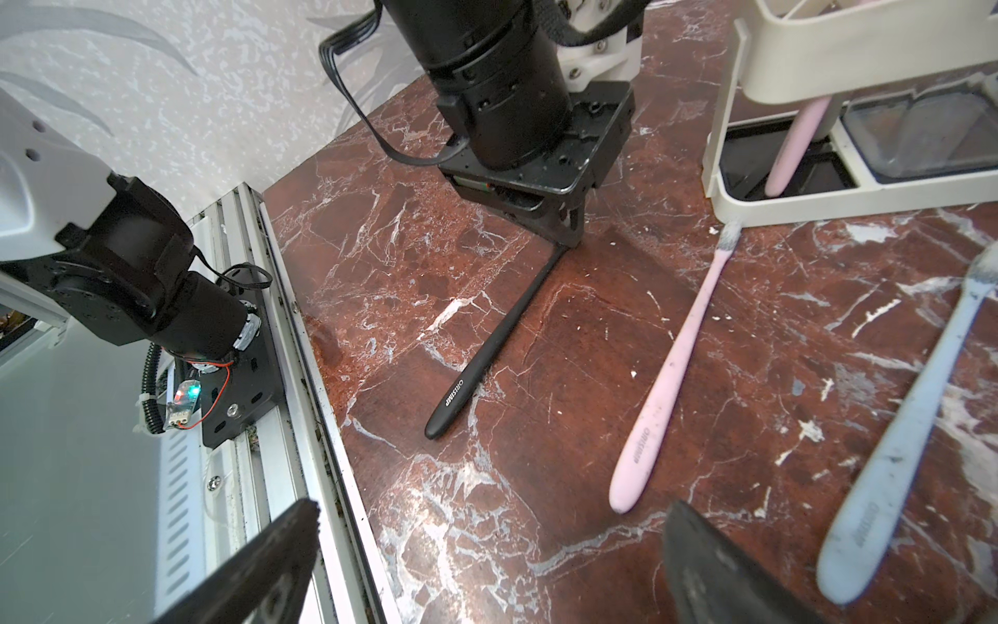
Approach-axis distance from fingertips to the pink toothbrush at <642, 445>, please. Report lengths in centimeters.
=> 7.3 cm.
To center the gripper on the pink toothbrush at <642, 445>, go left or right?
=> Right.
Estimate the distance between the camera and the black toothbrush at <459, 393>. Report lengths in centimeters.
=> 23.4 cm.
In this picture, the black toothbrush at <459, 393> is left of the gripper or right?
=> Left.
